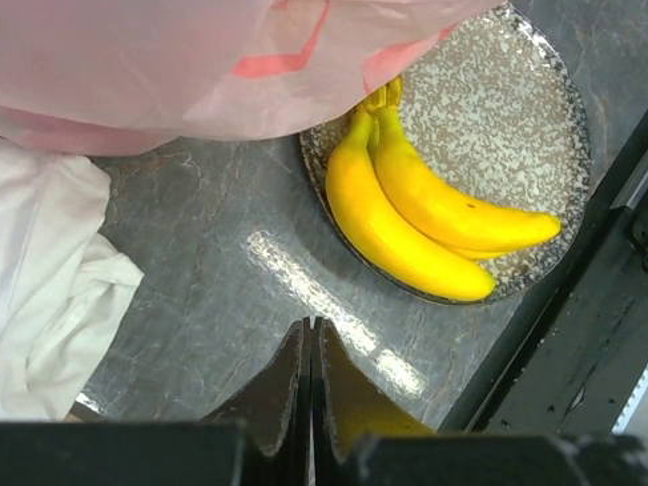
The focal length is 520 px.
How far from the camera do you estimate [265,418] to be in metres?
0.079

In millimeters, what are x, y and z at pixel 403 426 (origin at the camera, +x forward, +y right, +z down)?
(78, 12, 28)

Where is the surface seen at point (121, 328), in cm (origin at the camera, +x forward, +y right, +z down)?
(33.8, -13.3, 5.6)

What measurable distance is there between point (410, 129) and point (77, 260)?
0.266 m

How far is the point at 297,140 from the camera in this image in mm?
396

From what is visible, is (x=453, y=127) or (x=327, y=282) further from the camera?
(x=453, y=127)

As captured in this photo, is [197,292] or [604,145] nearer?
[197,292]

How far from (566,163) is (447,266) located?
197 millimetres

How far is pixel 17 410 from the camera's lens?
0.884 feet

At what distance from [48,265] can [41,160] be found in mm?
63

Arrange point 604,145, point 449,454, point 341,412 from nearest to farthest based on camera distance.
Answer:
point 449,454, point 341,412, point 604,145

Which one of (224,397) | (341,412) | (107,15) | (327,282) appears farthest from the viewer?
(327,282)

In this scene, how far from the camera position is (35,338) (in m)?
0.290

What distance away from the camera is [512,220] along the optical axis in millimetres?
364

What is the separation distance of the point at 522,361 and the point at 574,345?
57 mm

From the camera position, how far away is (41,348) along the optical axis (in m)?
0.303

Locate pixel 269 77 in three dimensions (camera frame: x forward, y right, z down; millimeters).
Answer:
(231, -24, -72)

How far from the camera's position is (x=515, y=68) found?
18.50 inches

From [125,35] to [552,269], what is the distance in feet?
1.392

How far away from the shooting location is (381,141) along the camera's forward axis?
354 millimetres

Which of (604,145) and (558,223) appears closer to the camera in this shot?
(558,223)

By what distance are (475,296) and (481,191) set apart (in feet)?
0.354

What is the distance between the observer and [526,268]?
442mm
